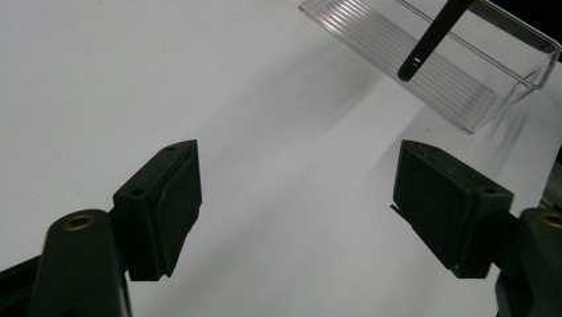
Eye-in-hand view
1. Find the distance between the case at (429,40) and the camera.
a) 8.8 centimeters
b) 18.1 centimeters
b
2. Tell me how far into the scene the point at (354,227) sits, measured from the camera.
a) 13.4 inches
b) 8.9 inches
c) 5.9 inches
b
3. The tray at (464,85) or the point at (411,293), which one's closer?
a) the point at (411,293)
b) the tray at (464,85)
a
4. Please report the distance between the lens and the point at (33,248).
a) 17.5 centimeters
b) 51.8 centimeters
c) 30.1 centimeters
a
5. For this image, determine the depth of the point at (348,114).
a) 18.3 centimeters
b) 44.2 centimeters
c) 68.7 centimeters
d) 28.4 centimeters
d
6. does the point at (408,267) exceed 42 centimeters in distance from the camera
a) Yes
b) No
b
